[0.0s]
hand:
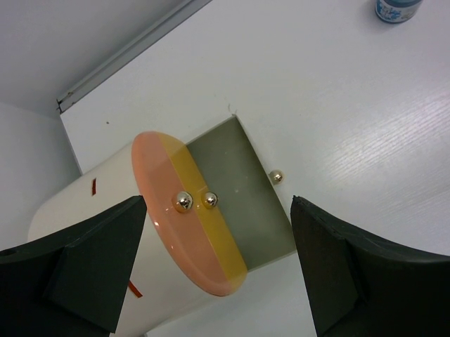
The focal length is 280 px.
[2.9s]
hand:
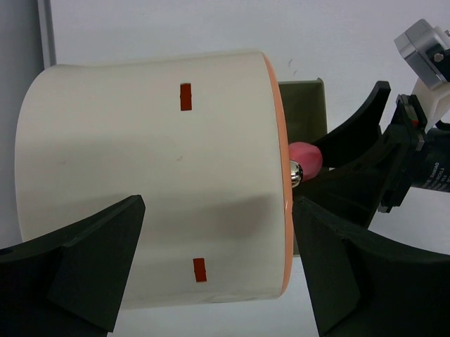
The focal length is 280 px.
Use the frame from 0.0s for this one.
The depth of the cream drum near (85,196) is 0.294 m.
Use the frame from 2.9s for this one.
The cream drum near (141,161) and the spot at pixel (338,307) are 0.129 m apart.
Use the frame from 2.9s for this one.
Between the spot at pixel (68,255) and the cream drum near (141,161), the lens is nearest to the spot at pixel (68,255).
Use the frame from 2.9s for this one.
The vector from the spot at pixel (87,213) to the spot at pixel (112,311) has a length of 0.076 m.
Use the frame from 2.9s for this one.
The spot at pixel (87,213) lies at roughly 0.169 m from the camera.
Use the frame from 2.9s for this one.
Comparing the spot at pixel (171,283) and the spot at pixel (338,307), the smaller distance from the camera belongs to the spot at pixel (338,307).
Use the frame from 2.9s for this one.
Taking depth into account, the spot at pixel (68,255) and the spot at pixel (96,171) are 0.095 m apart.
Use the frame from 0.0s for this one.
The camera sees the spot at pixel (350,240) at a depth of 0.083 m.
